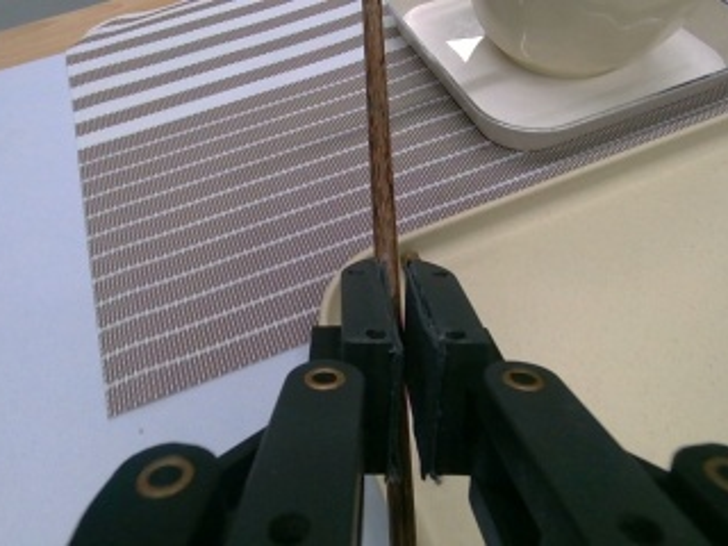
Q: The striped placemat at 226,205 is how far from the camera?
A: About 226 millimeters
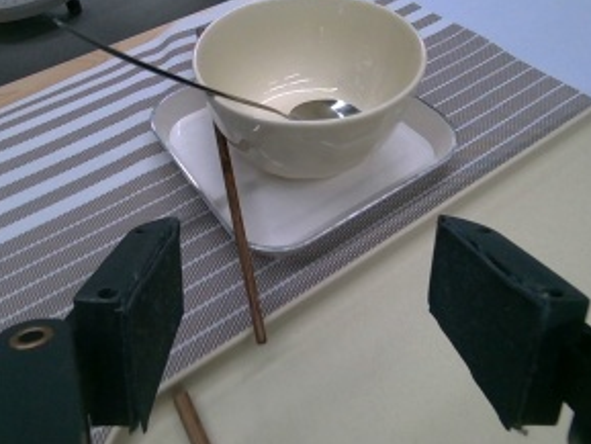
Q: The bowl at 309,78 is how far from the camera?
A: About 289 millimeters
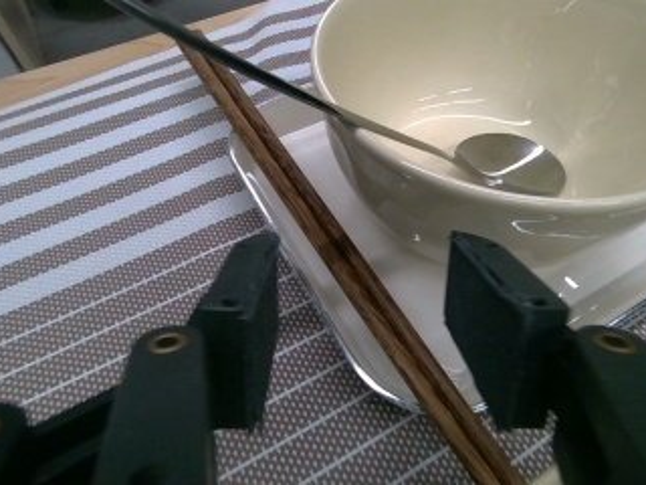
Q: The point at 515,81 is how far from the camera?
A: About 179 millimeters
